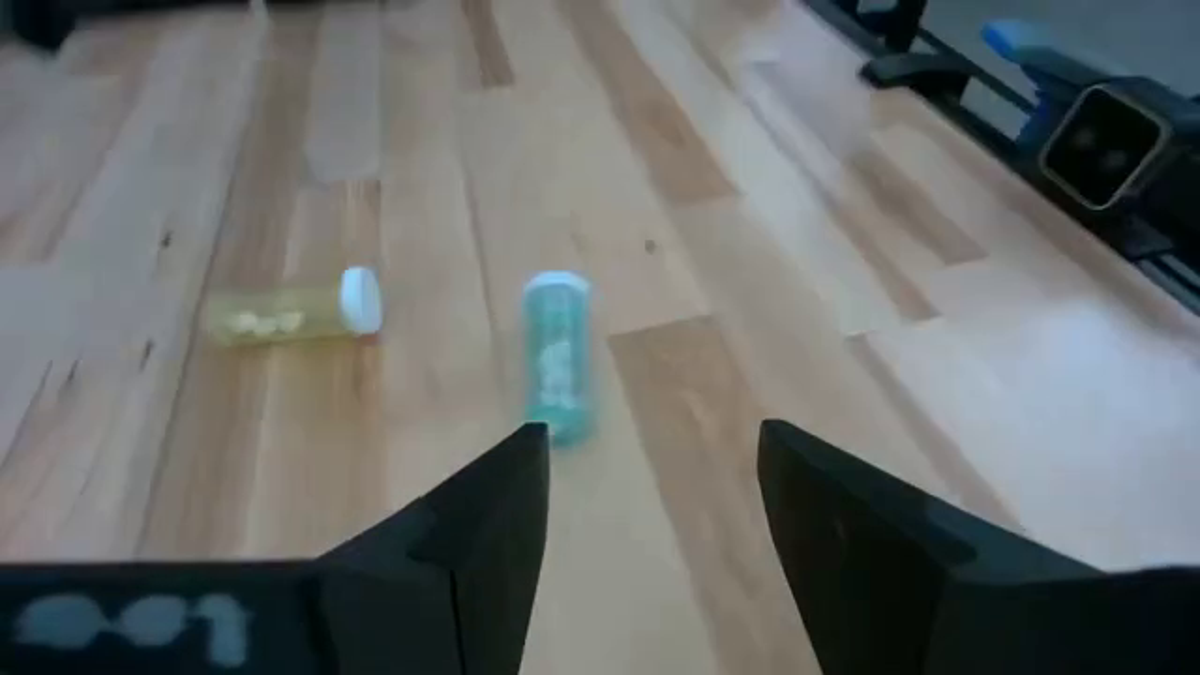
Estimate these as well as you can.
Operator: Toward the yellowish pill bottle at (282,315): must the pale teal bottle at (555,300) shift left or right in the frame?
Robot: left
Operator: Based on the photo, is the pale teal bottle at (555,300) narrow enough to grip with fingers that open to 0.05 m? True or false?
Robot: true
